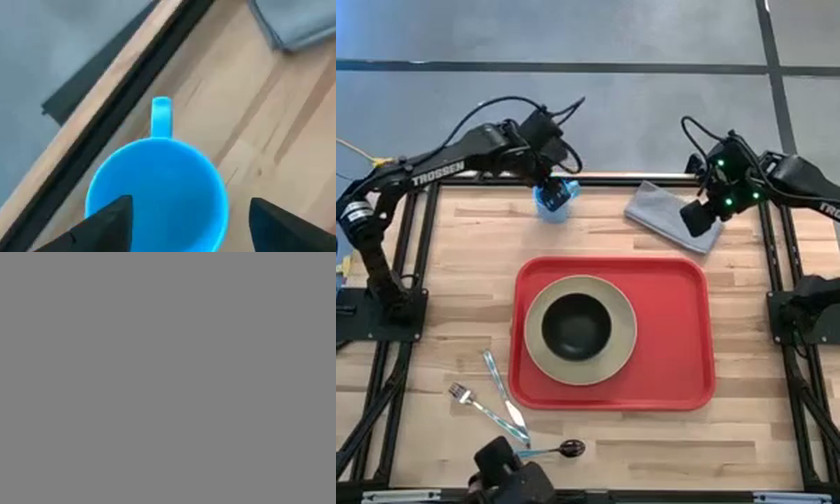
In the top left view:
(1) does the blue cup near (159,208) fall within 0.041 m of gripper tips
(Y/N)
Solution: N.
